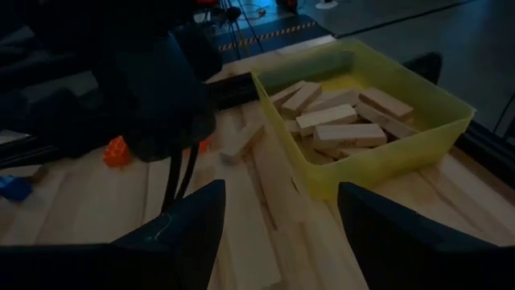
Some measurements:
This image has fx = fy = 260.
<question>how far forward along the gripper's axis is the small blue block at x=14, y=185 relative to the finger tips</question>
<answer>approximately 22.9 centimetres</answer>
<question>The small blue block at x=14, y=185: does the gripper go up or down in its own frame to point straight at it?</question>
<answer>down</answer>
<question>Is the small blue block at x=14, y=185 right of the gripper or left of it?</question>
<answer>left</answer>
